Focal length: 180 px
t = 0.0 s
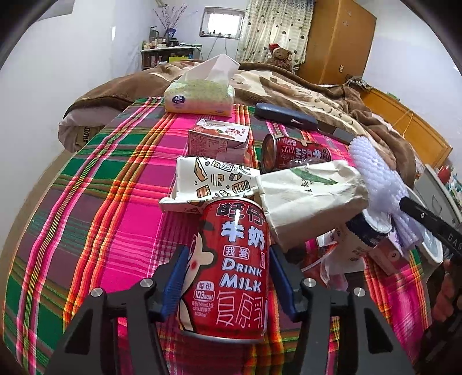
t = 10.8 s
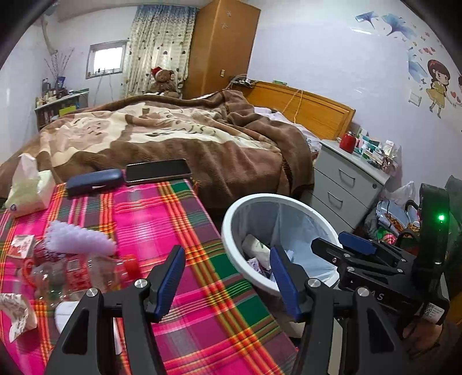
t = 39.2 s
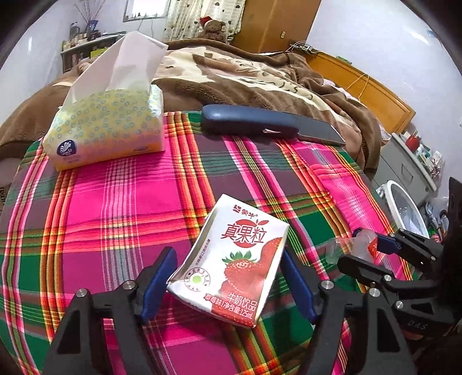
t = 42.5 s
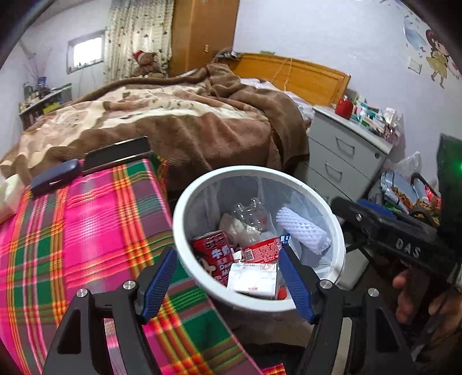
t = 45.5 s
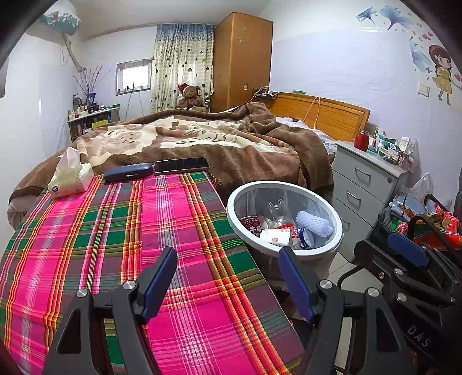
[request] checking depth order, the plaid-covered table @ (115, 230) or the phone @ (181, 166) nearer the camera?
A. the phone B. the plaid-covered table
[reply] B
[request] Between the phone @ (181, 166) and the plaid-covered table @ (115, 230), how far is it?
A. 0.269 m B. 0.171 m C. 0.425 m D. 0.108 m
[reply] A
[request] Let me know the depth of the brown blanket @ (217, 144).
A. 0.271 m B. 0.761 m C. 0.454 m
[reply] B
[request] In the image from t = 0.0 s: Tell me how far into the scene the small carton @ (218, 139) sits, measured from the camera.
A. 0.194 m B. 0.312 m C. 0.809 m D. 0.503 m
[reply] A
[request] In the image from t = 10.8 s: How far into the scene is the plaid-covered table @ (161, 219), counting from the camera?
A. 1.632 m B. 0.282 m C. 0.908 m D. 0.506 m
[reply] B
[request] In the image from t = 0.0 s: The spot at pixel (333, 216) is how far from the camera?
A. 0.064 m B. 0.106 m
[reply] B
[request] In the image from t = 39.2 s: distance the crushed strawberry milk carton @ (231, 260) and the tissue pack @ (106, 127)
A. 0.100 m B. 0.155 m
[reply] B
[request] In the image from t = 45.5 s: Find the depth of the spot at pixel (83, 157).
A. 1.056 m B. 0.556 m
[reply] B
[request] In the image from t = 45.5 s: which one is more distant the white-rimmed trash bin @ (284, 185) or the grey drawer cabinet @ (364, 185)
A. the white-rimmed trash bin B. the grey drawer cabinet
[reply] B
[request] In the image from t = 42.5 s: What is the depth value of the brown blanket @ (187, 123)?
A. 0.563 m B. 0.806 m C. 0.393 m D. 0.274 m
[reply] A
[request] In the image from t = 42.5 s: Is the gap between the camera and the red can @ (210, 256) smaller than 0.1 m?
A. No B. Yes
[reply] A
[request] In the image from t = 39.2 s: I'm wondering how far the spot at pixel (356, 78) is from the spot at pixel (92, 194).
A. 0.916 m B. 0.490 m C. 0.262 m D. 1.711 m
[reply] D
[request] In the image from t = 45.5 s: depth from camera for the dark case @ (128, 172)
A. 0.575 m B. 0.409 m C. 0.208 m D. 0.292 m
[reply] B
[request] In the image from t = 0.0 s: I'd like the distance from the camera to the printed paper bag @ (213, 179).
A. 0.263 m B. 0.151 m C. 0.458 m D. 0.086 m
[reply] B
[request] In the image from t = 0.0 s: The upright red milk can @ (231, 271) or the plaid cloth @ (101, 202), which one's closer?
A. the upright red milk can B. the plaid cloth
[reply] A
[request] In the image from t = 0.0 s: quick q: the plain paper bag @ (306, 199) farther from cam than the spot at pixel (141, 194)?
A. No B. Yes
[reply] A
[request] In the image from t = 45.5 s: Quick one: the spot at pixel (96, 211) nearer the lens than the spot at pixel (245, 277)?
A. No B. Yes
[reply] A
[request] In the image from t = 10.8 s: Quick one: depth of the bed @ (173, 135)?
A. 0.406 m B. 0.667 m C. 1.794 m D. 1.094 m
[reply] B
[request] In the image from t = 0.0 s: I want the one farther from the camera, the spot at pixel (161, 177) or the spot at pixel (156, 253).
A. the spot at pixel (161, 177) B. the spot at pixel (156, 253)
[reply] A
